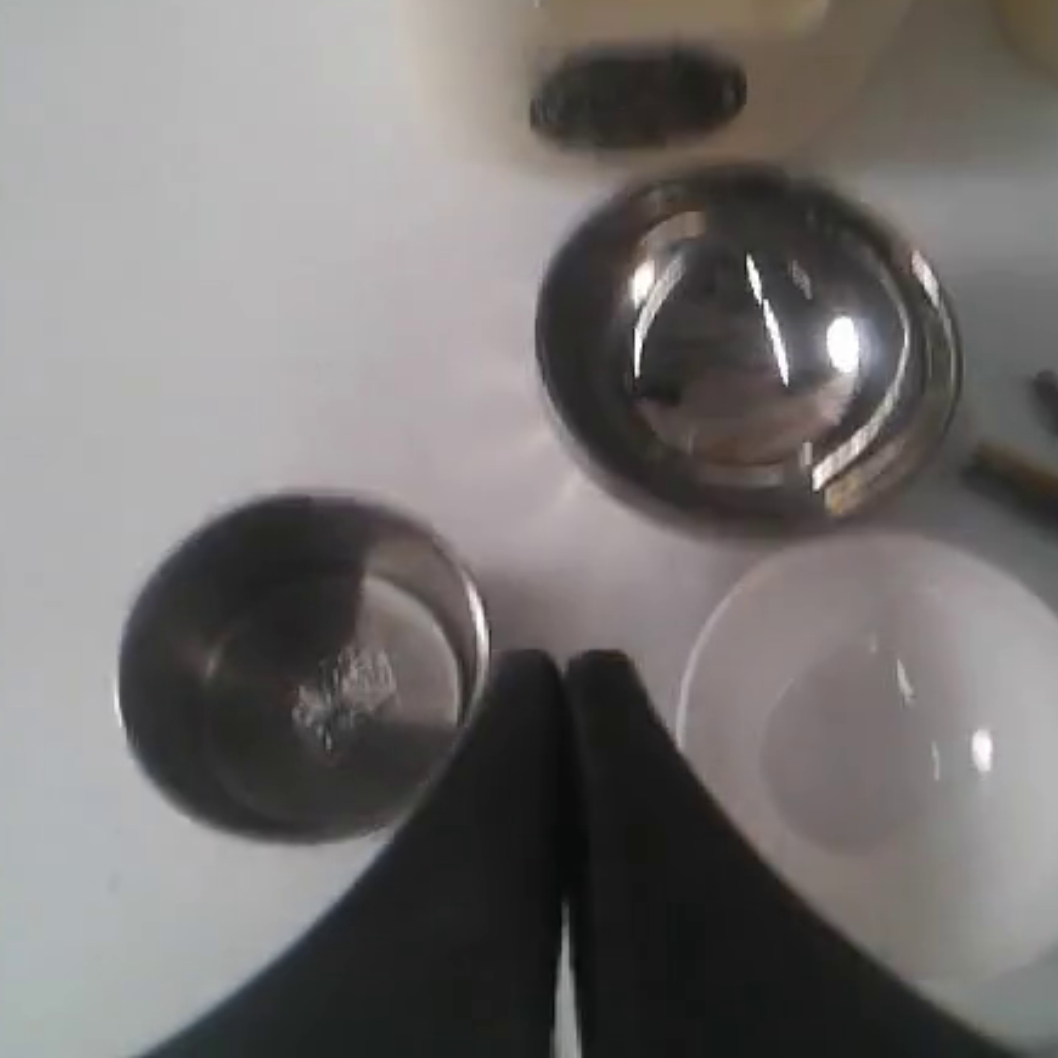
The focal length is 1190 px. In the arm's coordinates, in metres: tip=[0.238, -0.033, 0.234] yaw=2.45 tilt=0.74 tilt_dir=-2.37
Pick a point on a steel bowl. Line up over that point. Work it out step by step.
Steel bowl: at (752, 341)
Where the gripper would land: (473, 841)
Offset right in the image: about 0.078 m
Offset up in the image: about 0.139 m
Image right, in the arm's axes = (cos(yaw), sin(yaw)) = (cos(2.45), sin(2.45)) = (-0.770, 0.638)
Image up, in the arm's axes = (-sin(yaw), cos(yaw)) = (-0.638, -0.770)
Move = offset right * image right + offset up * image up = 0.078 * (-0.770, 0.638) + 0.139 * (-0.638, -0.770) = (-0.149, -0.057) m
Goal = tip + move = (0.238, -0.033) + (-0.149, -0.057) = (0.089, -0.090) m
Distance to move = sqrt((-0.149)^2 + (-0.057)^2) = 0.160 m
Lined up already (within 0.02 m)? 0.160 >= 0.02, so no
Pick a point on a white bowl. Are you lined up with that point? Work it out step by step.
White bowl: at (898, 723)
Where the gripper would land: (473, 841)
Offset right in the image: about 0.125 m
Offset up in the image: about 0.034 m
Image right, in the arm's axes = (cos(yaw), sin(yaw)) = (cos(2.45), sin(2.45)) = (-0.770, 0.638)
Image up, in the arm's axes = (-sin(yaw), cos(yaw)) = (-0.638, -0.770)
Move = offset right * image right + offset up * image up = 0.125 * (-0.770, 0.638) + 0.034 * (-0.638, -0.770) = (-0.118, 0.054) m
Goal = tip + move = (0.238, -0.033) + (-0.118, 0.054) = (0.120, 0.021) m
Distance to move = sqrt((-0.118)^2 + 0.054^2) = 0.130 m
Lined up (within 0.02 m)? 0.130 >= 0.02, so no
